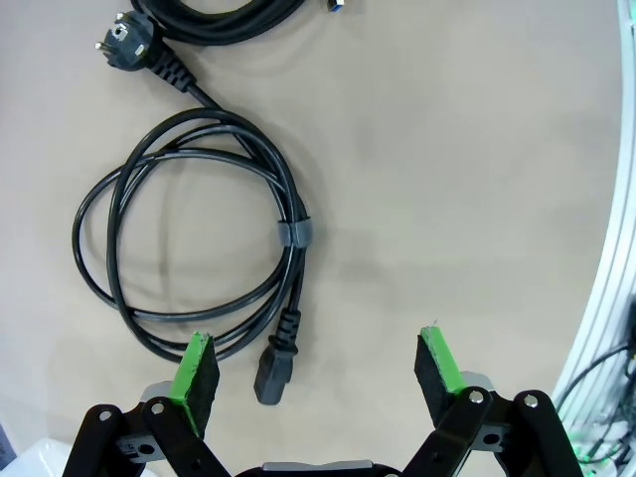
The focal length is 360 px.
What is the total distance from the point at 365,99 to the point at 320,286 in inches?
4.45

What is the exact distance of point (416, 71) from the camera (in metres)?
0.18

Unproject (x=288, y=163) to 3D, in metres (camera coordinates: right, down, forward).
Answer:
(-0.016, -0.047, 0.201)

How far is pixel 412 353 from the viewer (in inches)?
8.97

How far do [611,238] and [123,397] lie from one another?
55.4 cm

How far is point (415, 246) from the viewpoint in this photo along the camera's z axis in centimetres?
20.9

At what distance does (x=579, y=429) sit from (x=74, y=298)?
0.70 meters

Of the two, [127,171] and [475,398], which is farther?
[127,171]

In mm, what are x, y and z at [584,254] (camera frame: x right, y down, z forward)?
(188, 6, 203)

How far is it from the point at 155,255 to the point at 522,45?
0.27m

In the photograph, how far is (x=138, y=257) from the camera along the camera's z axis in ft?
0.72

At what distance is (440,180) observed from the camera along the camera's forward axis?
7.80 inches

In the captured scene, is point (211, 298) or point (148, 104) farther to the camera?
point (211, 298)

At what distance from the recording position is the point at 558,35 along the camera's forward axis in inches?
6.57

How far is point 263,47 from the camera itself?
18.3 centimetres

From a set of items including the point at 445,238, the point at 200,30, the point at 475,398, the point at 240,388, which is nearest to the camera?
the point at 475,398

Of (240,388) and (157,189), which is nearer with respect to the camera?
(157,189)

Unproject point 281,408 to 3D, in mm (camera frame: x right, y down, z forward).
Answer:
(-26, 120, 245)

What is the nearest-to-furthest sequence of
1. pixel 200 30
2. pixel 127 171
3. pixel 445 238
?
pixel 200 30 < pixel 127 171 < pixel 445 238

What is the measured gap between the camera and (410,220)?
20.5cm

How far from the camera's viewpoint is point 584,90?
6.89 inches

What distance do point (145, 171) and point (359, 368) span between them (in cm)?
18.8

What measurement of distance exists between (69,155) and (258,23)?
158 mm
